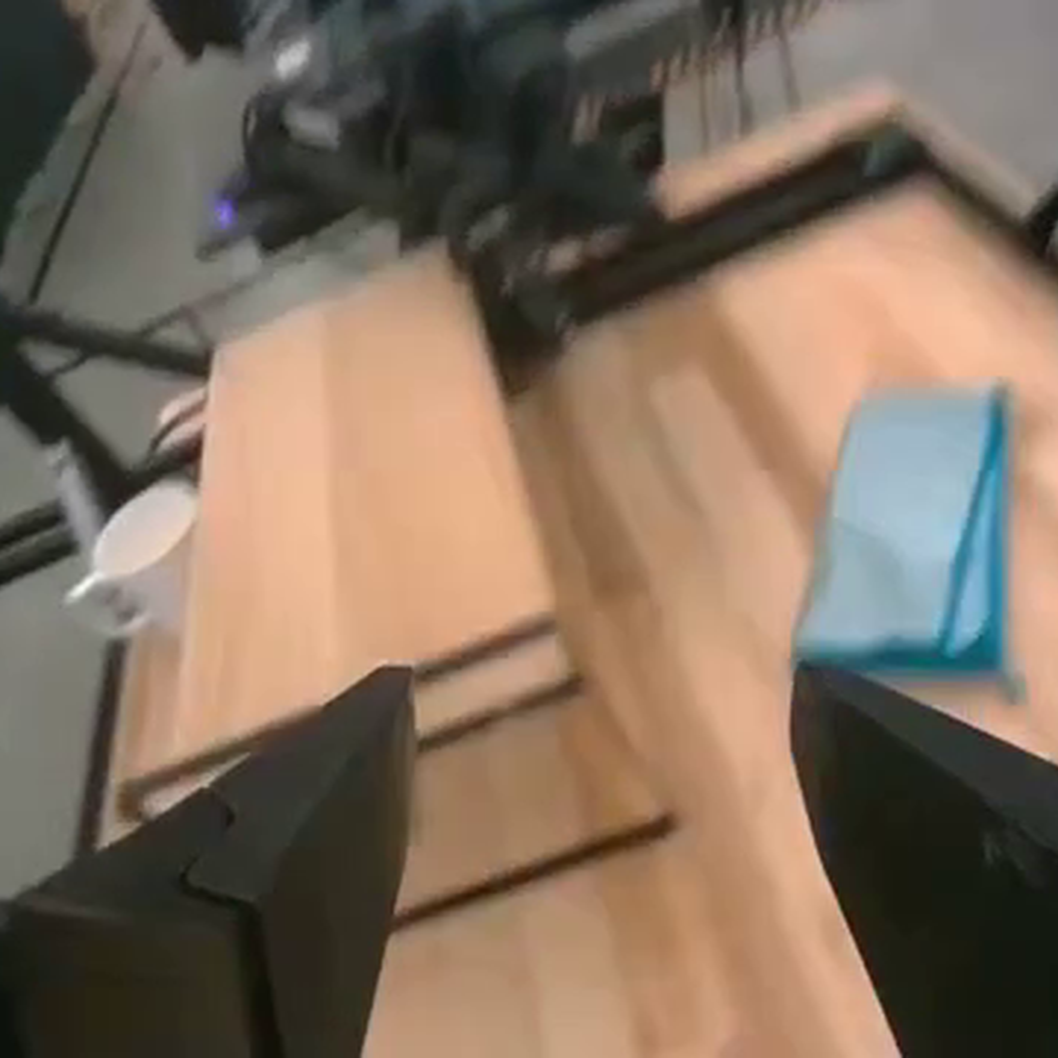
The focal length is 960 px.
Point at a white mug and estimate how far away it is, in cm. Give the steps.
Pixel: (127, 601)
Endpoints: (120, 635), (139, 495)
Size in the image = √((139 − 120)² + (635 − 495)²) = 141 px
Actual size ≈ 10.9 cm
Depth = focal length × actual size ÷ size in the image = 960 × 10.9 ÷ 141 = 74.2 cm
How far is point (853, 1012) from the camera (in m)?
0.41
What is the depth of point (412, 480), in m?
0.51
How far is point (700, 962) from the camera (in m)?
0.44
